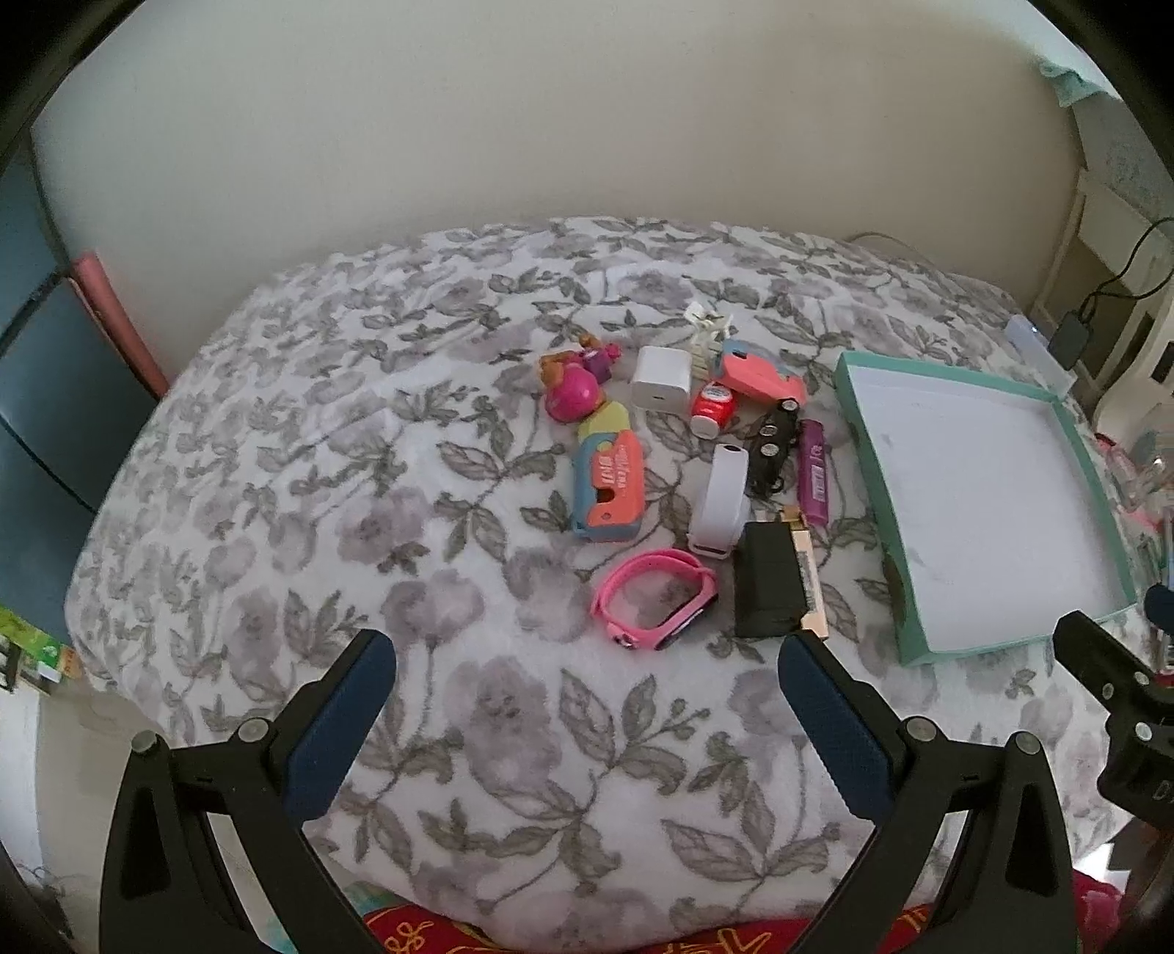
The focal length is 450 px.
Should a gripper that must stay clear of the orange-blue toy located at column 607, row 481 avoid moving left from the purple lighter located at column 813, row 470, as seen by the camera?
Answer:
yes
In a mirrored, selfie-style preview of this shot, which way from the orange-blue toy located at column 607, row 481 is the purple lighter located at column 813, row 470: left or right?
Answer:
left
